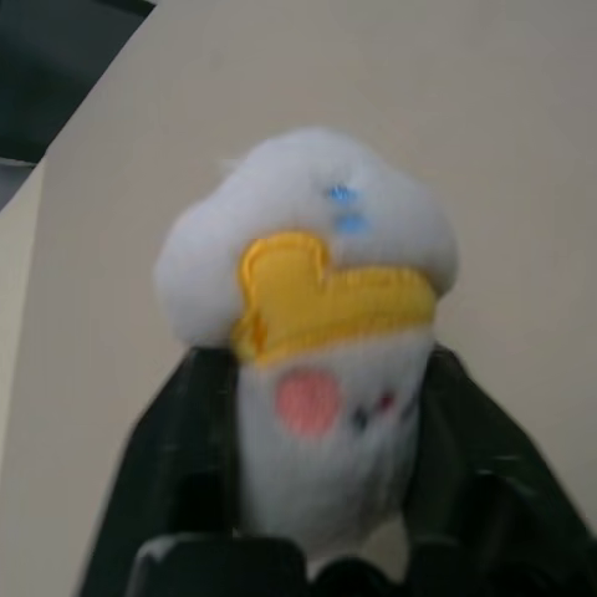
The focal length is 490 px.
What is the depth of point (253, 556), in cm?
6.1
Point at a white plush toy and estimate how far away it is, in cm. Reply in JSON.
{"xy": [311, 312], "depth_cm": 6.9}
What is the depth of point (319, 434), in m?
0.067
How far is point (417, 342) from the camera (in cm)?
7.2
